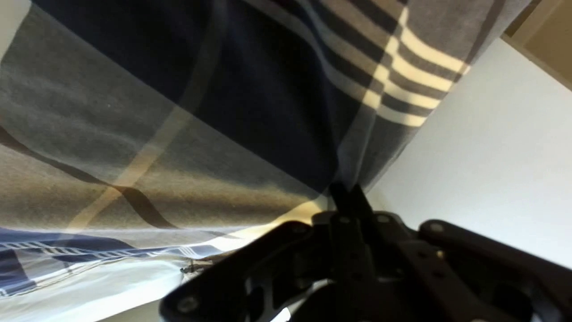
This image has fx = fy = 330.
The surface at (516, 99) is at a depth of 104.8 centimeters.
The surface at (557, 108) is at a depth of 98.1 centimeters.
The surface at (168, 277) is at a depth of 121.5 centimeters.
The surface at (554, 111) is at a depth of 98.6 centimeters.
The surface at (466, 85) is at a depth of 113.3 centimeters.
The surface at (440, 292) is at a depth of 8.2 centimeters.
